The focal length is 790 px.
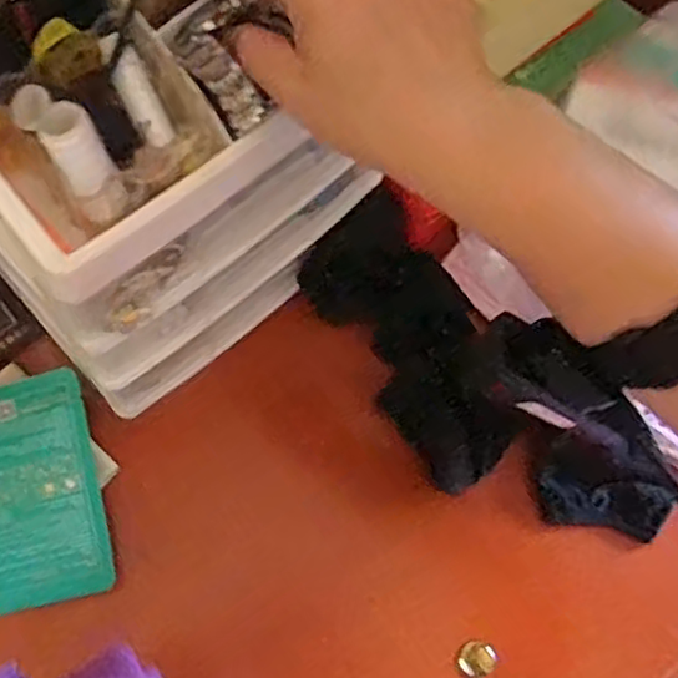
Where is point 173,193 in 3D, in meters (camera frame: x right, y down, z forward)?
(-0.074, -0.064, 0.344)

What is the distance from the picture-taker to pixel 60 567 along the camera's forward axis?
478 millimetres

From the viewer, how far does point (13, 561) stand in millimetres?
477

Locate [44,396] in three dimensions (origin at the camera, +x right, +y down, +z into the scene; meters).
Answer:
(-0.195, 0.038, 0.497)

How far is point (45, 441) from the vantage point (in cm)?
48.7

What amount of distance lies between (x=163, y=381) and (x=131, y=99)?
0.23 metres

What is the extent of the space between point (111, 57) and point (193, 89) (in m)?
0.04

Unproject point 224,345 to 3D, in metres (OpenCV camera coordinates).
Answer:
(-0.081, 0.005, 0.537)

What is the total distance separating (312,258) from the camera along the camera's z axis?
552 mm

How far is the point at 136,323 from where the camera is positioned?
15.89 inches

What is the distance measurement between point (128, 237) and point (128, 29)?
89mm

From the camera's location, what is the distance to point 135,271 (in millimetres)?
373

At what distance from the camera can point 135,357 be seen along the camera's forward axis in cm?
45.6

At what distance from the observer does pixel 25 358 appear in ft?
1.71

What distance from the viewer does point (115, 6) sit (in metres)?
0.34
